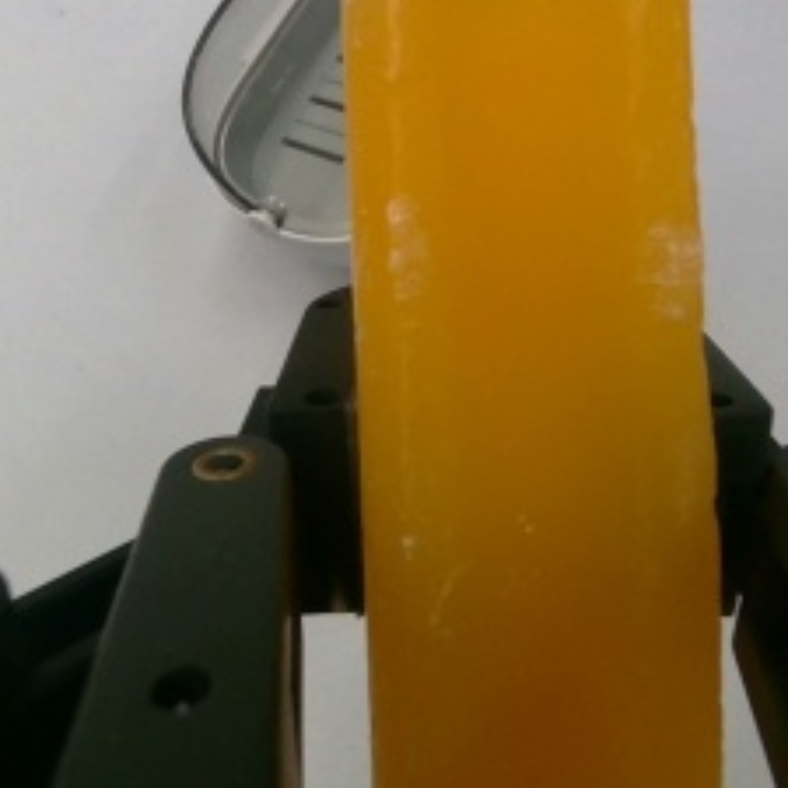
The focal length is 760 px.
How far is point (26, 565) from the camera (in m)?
0.240
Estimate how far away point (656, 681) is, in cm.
7.4
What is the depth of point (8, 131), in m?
0.281
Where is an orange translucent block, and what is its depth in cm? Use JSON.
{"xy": [537, 453], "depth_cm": 7.4}
